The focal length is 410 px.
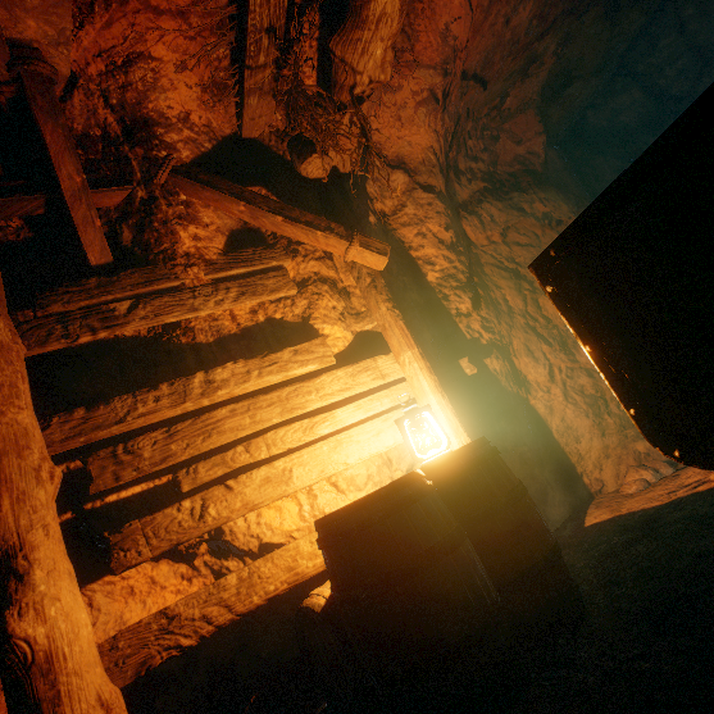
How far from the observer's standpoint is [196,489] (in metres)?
2.96

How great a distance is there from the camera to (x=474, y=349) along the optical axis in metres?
4.11

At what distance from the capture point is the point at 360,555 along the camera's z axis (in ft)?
5.70

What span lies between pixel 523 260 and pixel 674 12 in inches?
156

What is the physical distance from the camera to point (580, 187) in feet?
21.1

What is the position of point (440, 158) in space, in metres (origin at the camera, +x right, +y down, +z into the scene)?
(0.89, -2.12, 4.48)

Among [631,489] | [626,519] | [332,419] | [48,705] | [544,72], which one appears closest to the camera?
[48,705]

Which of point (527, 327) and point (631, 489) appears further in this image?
point (527, 327)

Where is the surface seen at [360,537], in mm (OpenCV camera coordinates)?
(17, 791, 1759)

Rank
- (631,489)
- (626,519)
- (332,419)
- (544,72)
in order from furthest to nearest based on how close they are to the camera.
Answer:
(544,72) > (631,489) > (626,519) > (332,419)

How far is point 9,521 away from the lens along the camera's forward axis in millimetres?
1972

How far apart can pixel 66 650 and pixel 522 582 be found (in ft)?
7.13

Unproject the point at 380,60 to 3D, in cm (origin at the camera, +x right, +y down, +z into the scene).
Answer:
(16, -207, 296)

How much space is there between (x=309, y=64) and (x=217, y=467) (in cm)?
320

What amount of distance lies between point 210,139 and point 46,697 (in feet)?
11.9

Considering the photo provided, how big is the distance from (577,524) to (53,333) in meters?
4.46

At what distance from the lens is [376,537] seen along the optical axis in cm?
174

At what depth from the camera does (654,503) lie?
3349 millimetres

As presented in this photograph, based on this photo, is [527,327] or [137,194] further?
[527,327]

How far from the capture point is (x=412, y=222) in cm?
437

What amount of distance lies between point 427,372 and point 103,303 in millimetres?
2446

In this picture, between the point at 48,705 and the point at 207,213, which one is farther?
the point at 207,213

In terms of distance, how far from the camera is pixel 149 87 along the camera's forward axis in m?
2.89
